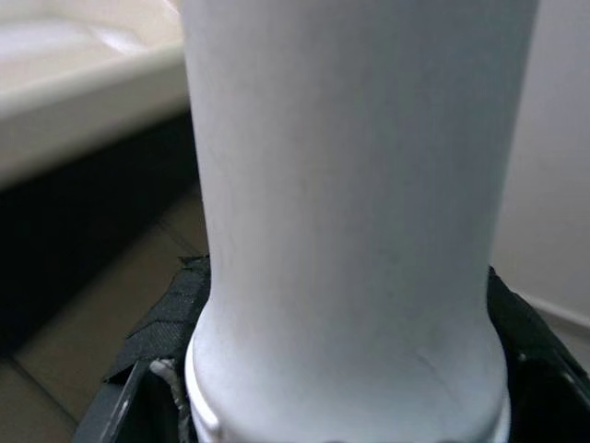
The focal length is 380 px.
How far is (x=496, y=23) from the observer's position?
0.044 meters

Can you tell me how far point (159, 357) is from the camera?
0.060 meters

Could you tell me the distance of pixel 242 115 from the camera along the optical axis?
0.170ft

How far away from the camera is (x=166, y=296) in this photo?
72 mm

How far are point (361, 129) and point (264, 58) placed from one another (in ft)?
0.051

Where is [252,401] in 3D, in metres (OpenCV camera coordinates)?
(-0.007, 0.027, 0.056)

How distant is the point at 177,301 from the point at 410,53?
2.26 inches

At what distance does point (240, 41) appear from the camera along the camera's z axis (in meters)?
0.048

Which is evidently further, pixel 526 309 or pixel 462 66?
pixel 526 309

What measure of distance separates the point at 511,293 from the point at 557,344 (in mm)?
12

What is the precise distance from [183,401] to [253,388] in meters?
0.015

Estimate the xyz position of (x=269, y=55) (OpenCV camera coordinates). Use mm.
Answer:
(-3, -21, 48)

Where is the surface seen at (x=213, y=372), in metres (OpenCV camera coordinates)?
(-0.013, 0.024, 0.060)

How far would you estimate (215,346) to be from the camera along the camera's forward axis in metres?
0.060

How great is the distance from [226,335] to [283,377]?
0.011m

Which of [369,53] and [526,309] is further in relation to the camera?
[526,309]

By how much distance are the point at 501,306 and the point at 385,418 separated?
33 millimetres

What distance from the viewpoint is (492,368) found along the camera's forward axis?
0.061 metres

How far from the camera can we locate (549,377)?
0.197 feet

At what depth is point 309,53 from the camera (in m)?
0.046
